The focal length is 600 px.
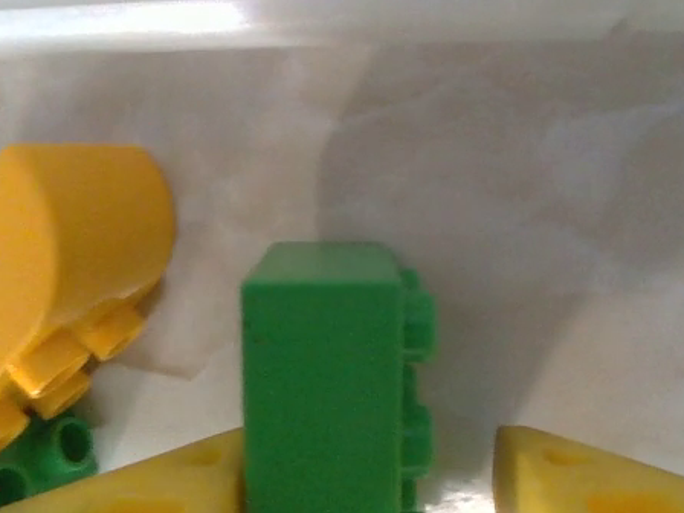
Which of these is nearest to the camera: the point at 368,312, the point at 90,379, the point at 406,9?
the point at 368,312

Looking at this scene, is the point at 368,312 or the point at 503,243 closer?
the point at 368,312

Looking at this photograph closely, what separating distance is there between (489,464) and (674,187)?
0.055 m

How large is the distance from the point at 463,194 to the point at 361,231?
0.059ft

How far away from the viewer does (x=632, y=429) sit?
9.8 cm

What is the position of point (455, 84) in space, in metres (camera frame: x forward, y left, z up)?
(0.094, -0.018, 0.027)

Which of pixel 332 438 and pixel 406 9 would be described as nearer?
pixel 332 438

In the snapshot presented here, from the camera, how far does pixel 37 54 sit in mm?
109

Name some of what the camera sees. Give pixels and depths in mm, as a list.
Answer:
- green brick [319, 376]: 71 mm

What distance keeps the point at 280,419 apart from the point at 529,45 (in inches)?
2.61

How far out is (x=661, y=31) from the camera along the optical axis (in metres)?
0.086

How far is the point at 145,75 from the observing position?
0.105 meters

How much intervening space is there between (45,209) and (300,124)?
1.63 inches

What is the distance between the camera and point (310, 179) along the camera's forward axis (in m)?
0.102

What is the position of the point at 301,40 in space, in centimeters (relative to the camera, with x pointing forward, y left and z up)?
(9.8, 0.7, 3.6)

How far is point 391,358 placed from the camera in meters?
0.070

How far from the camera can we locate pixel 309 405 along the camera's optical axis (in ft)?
0.236

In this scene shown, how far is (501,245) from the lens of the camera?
3.82 inches
